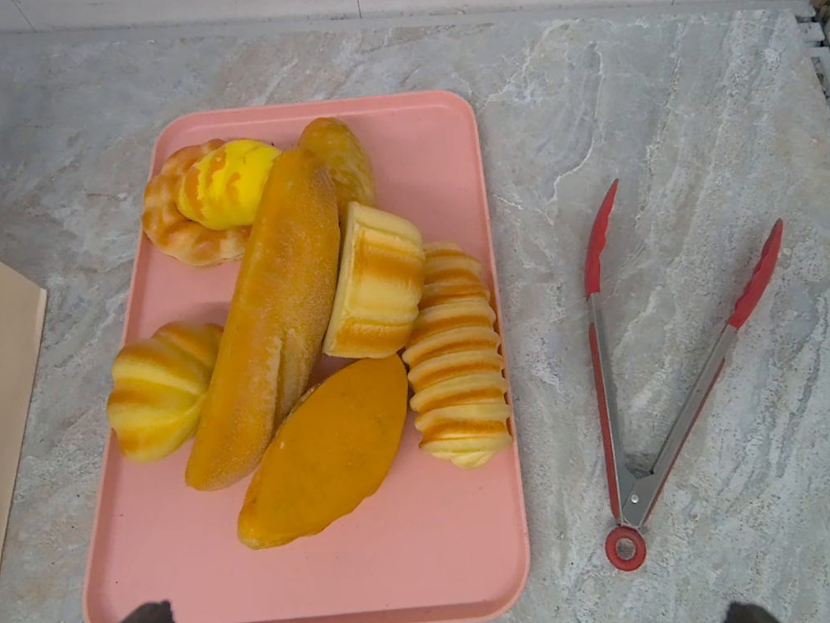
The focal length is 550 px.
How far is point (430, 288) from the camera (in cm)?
36.7
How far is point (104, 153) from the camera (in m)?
0.477
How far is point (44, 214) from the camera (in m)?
0.455
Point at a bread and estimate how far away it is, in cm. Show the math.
Pixel: (282, 299)
Edge pixels: (229, 312), (323, 337)
Apparent size = sqrt((323 - 229)^2 + (337 - 312)^2) = 97 px
Physical size: about 5.4 cm
Depth = focal length * physical size / apparent size = 550 * 5.4 / 97 = 30.6 cm
